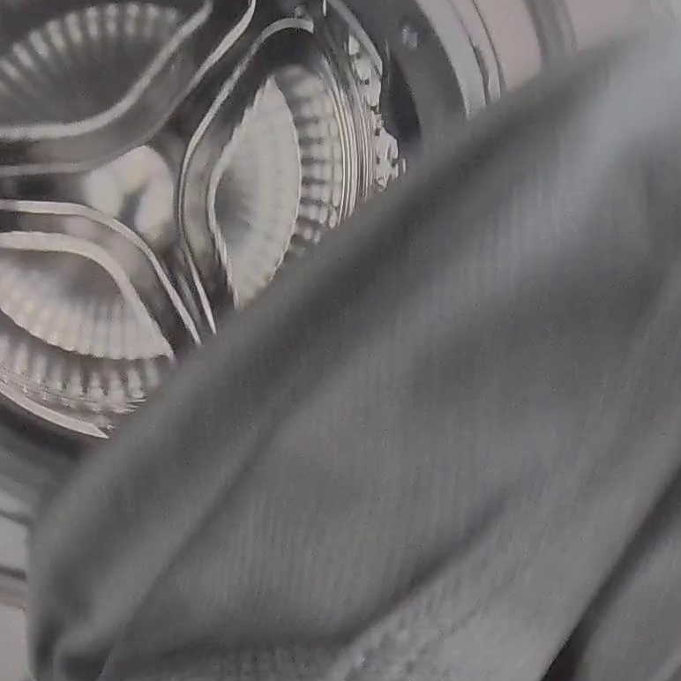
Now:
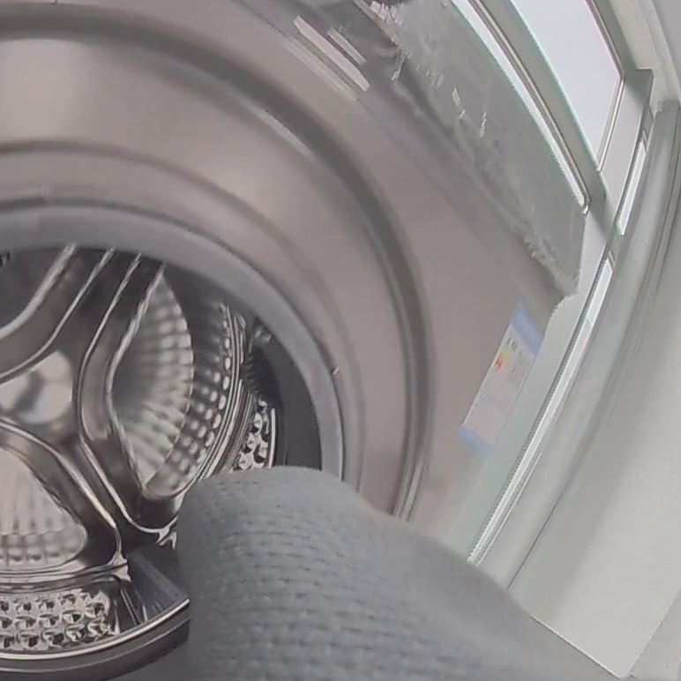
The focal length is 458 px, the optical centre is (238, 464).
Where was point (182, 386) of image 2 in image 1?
[286, 200]
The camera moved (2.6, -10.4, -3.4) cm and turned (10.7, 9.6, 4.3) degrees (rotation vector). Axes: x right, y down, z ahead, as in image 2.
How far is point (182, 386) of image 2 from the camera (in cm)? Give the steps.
Same point in image 1: (286, 200)
Lens distortion: too large to triangulate
Depth ~ 52.7 cm
